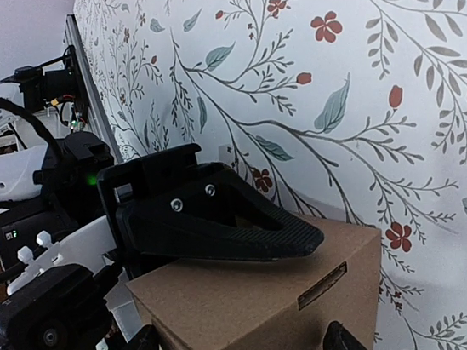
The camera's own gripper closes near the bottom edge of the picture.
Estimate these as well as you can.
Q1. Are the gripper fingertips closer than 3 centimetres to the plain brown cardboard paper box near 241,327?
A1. Yep

